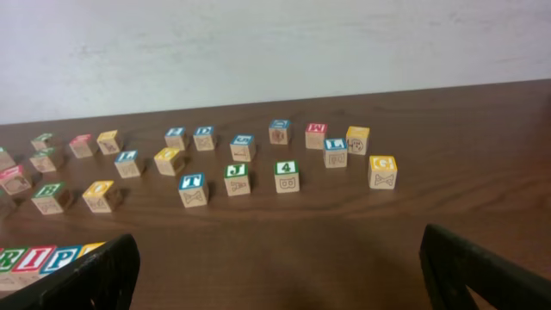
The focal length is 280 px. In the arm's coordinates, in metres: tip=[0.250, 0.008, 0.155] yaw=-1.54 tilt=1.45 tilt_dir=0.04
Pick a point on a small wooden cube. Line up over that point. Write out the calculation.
Small wooden cube: at (383, 168)
Spot straight below the gripper: below the image
Error right in the image ~ 0.121 m
Error up in the image ~ 0.218 m
Image right, in the arm's axes = (cos(yaw), sin(yaw)) = (cos(-1.54), sin(-1.54)) = (0.031, -1.000)
Image up, in the arm's axes = (-sin(yaw), cos(yaw)) = (1.000, 0.031)
Move = error right * image right + error up * image up = 0.121 * (0.031, -1.000) + 0.218 * (1.000, 0.031) = (0.222, -0.114) m
Goal = tip + move = (0.250, 0.008) + (0.222, -0.114) = (0.472, -0.106) m
Length of the move = sqrt(0.222**2 + (-0.114)**2) = 0.250 m
Lined up to begin with (within 0.02 m)? 0.250 >= 0.02, so no
